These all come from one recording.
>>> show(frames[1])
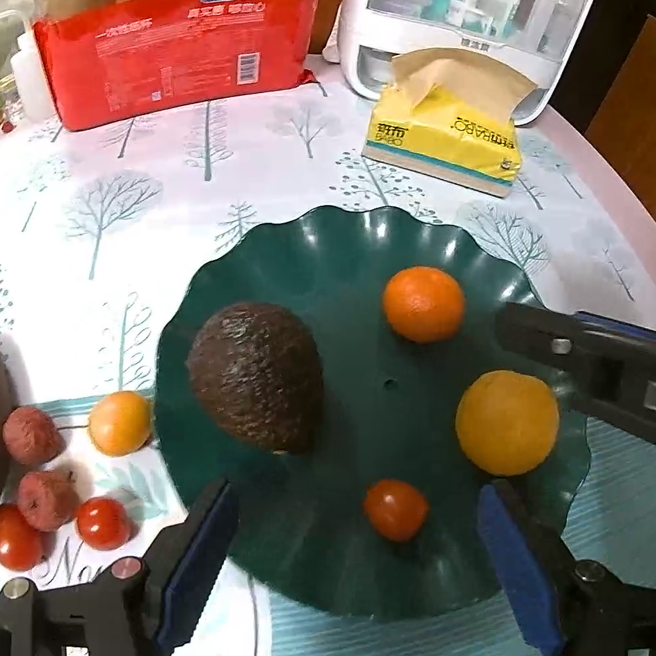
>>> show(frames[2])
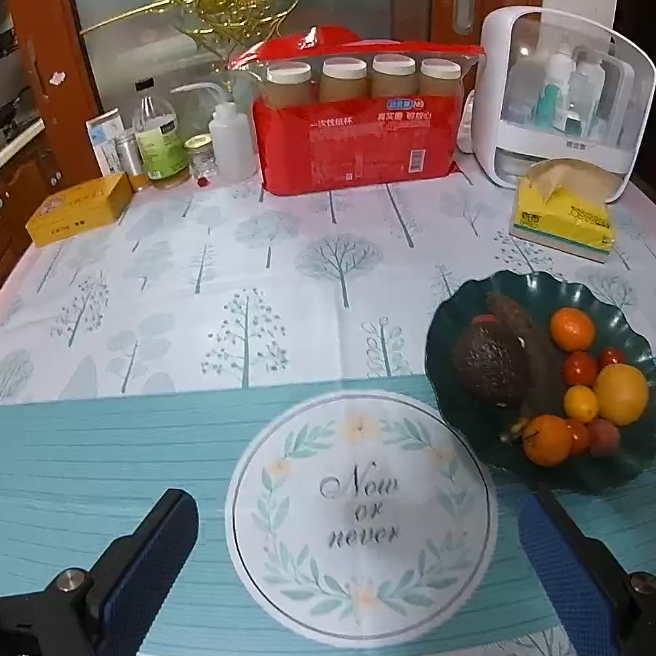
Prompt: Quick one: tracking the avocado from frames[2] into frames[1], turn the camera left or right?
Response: Left.

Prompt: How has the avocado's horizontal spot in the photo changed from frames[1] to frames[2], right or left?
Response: Right.

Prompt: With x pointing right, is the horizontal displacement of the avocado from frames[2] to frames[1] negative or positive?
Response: Negative.

